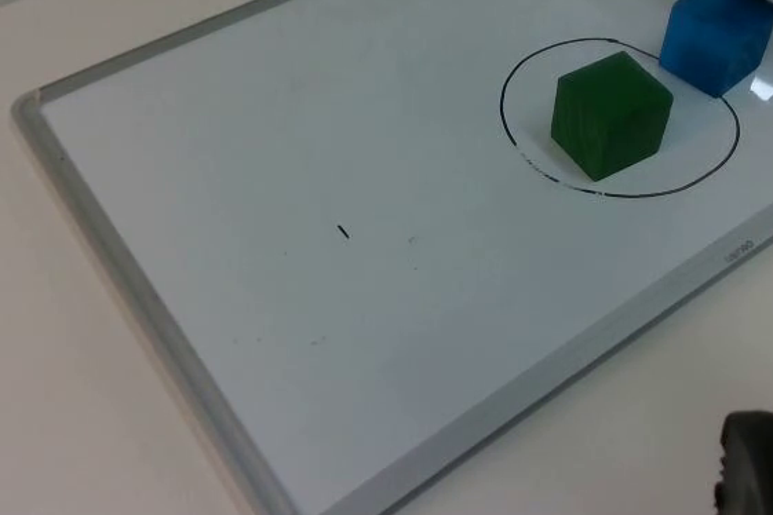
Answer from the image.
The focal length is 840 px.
<question>If this photo were flipped left to right, which half would the circle appear in, left or right?</question>
<answer>left</answer>
<question>If the blue cube @ (715, 33) had to be moved to sit on the centre marker, should it go right or left?</question>
<answer>left</answer>
<question>If a grasp were aimed at the exact centre of this view, on which side of the gripper would the circle be, left or right?</question>
<answer>right</answer>
